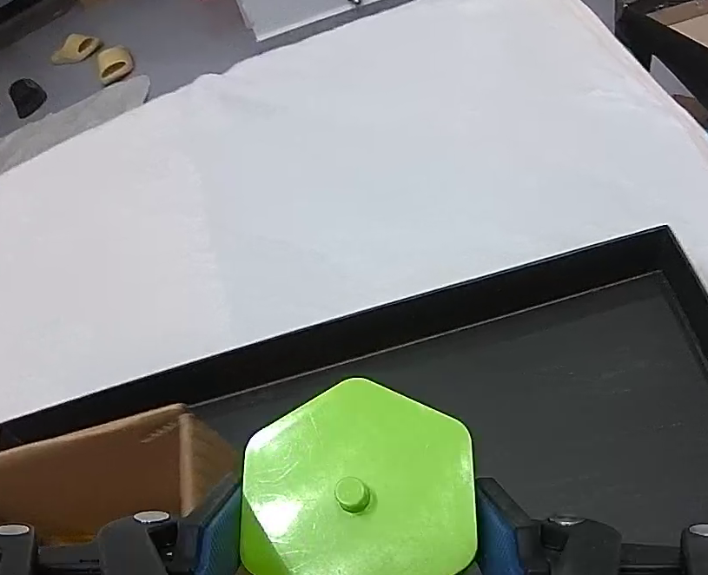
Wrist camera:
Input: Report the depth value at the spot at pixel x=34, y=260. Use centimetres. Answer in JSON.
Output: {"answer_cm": 49.2}
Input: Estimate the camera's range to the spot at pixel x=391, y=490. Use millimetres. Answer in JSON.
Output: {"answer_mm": 115}
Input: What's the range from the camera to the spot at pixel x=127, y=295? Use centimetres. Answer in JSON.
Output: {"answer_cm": 42.5}
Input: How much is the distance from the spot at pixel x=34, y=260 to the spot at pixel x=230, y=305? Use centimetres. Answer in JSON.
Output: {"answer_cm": 21.9}
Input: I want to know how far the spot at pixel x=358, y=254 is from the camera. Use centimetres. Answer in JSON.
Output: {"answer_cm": 38.1}
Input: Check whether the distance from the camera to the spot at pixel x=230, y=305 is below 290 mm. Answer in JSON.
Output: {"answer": false}
